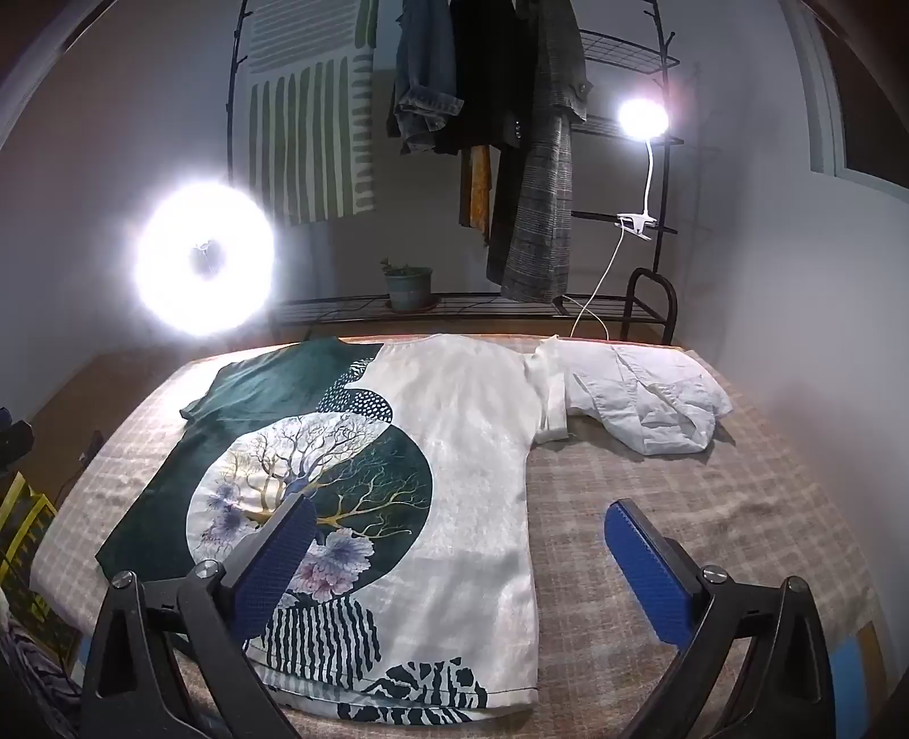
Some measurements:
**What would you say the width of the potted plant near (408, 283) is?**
About 13.7 centimeters.

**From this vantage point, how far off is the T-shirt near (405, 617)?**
About 20.6 centimeters.

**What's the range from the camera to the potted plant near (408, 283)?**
About 103.7 centimeters.

